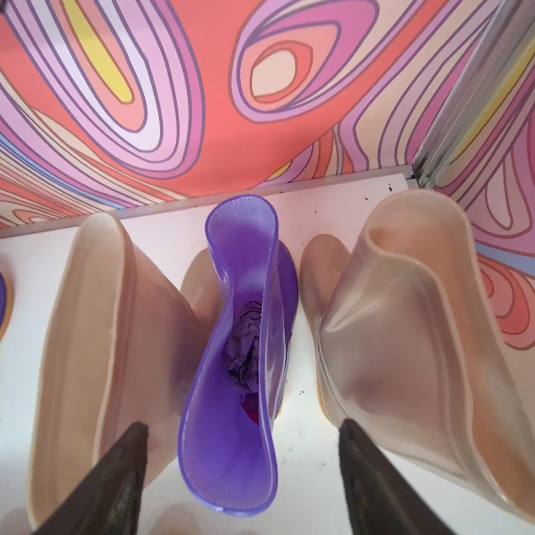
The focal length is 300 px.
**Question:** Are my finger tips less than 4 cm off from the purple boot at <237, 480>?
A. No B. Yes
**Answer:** A. No

